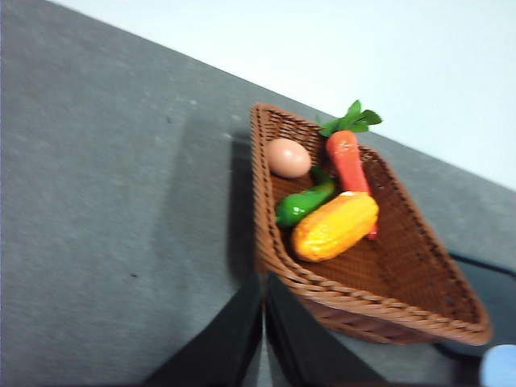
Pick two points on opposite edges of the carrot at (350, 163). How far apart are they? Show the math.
True size ≈ 3.3 cm
Opposite edges: (336, 167), (361, 161)
Size in the image = √((361 - 336)² + (167 - 161)²) = 26 px
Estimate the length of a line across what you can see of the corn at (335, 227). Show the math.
True size ≈ 4.4 cm
Opposite edges: (322, 206), (349, 248)
Size in the image = √((349 - 322)² + (248 - 206)²) = 50 px
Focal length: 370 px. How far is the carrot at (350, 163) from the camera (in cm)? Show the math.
Distance from the camera = focal length · true size / size in the image = 370 · 3.3 / 26 = 47.0 cm
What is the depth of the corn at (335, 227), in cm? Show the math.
Distance from the camera = focal length · true size / size in the image = 370 · 4.4 / 50 = 32.6 cm
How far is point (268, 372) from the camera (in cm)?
24.0
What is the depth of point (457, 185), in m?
0.793
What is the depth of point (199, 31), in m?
0.659
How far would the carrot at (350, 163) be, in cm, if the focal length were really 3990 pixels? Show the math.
Distance from the camera = focal length · true size / size in the image = 3990 · 3.3 / 26 = 506.4 cm
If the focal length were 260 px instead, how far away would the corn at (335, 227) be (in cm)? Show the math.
Distance from the camera = focal length · true size / size in the image = 260 · 4.4 / 50 = 22.9 cm
